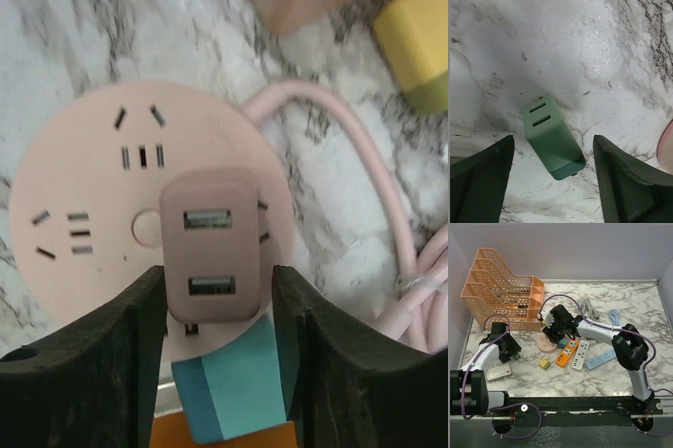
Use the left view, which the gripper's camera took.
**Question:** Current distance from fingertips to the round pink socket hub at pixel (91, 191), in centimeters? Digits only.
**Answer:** 5.7

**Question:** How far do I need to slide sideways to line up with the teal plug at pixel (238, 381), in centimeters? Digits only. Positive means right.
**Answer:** 0.6

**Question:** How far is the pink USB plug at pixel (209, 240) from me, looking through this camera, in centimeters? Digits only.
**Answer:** 11.1

